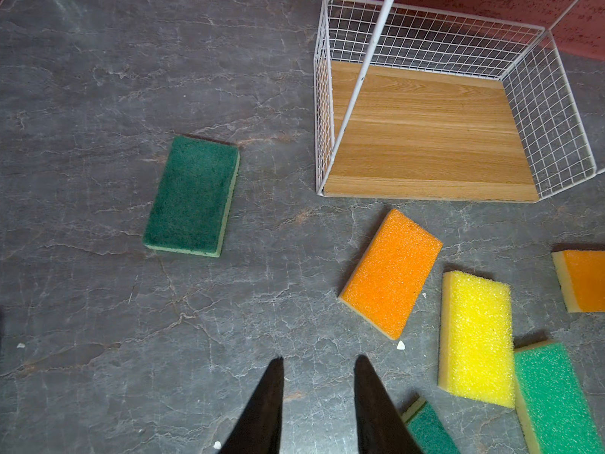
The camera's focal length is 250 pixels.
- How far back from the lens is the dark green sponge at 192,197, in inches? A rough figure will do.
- I'd say 11 in.
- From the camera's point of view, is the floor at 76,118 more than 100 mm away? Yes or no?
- Yes
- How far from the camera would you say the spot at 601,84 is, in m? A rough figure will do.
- That's 0.41 m.
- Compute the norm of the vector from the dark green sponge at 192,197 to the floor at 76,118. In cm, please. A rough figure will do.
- Approximately 17 cm.
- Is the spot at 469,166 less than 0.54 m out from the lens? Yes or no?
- Yes
